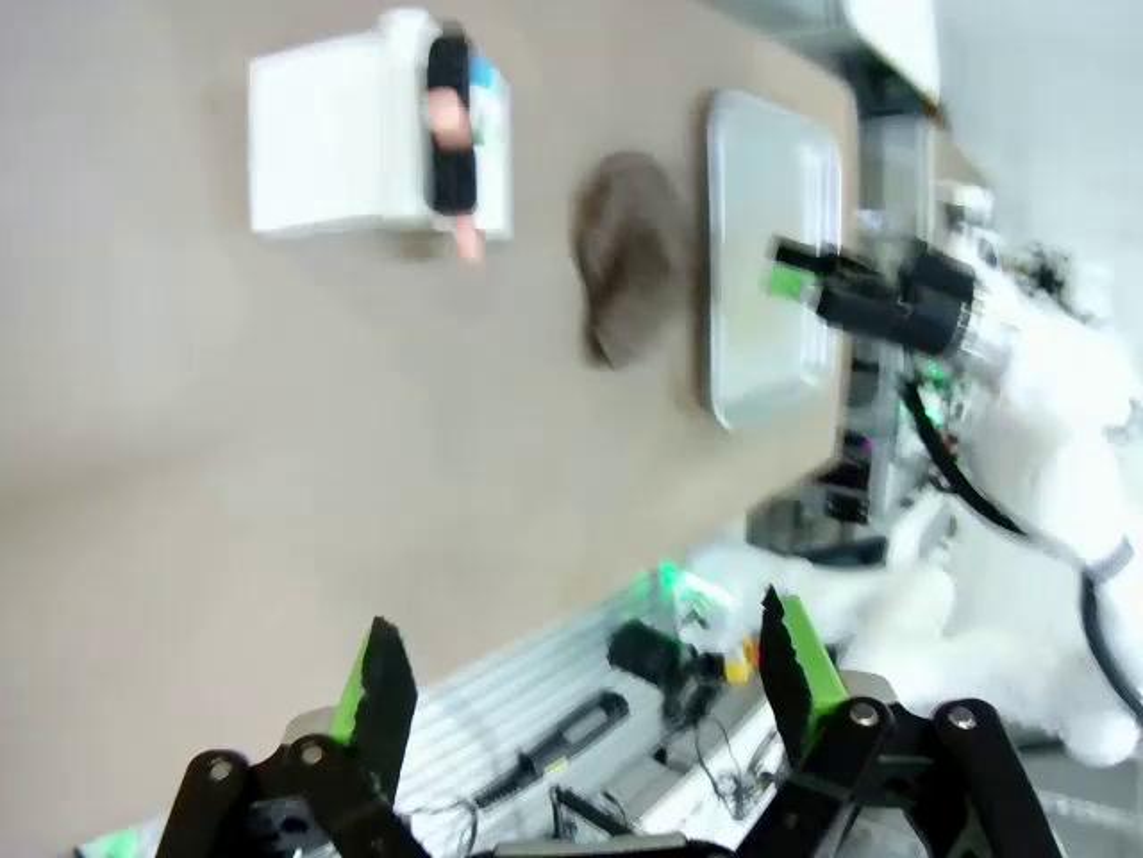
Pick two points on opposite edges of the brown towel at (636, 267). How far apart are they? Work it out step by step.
True size ≈ 17.5 cm
Edges: (621, 152), (646, 344)
Apparent size = √((646 - 621)² + (344 - 152)²) = 194 px
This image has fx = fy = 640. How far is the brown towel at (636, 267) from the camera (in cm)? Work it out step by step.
Distance = focal length · true size / apparent size = 640 · 17.5 / 194 = 57.7 cm
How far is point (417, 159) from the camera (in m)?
0.286
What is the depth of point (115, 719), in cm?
29.9
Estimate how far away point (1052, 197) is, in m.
2.839
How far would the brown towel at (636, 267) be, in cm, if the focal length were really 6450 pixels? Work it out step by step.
Distance = focal length · true size / apparent size = 6450 · 17.5 / 194 = 581.8 cm
